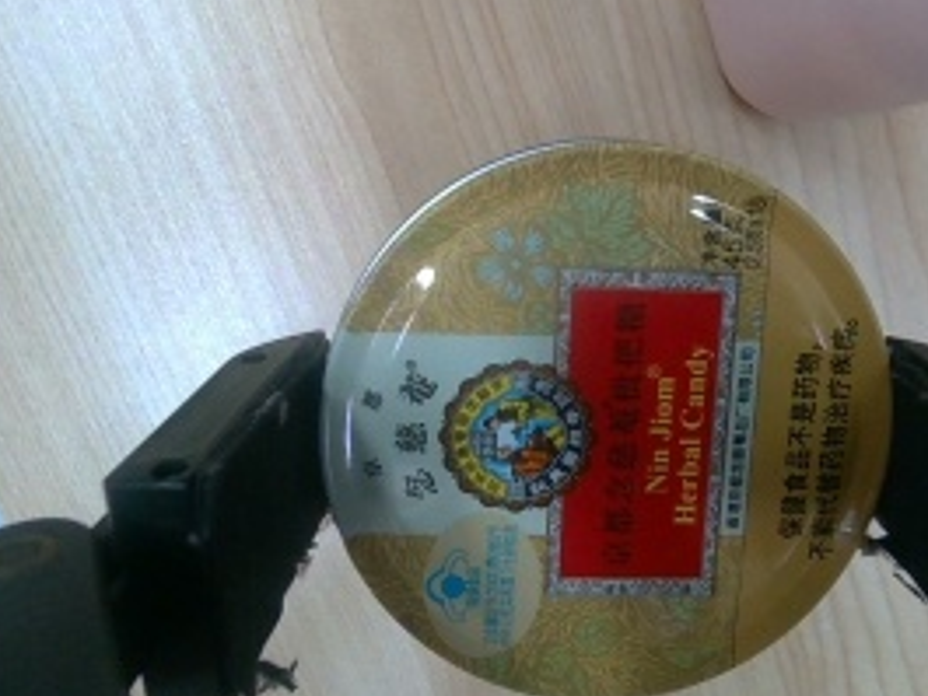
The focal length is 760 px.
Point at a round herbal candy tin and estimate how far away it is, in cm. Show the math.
Position in the image: (611, 403)
Opposite edges: (323, 421), (887, 421)
Apparent size = 887 − 323 = 564 px
Physical size ≈ 6.2 cm
Depth = focal length × physical size ÷ apparent size = 760 × 6.2 ÷ 564 = 8.4 cm
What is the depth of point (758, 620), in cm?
8.7
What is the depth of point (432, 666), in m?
0.203
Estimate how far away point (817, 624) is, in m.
0.214
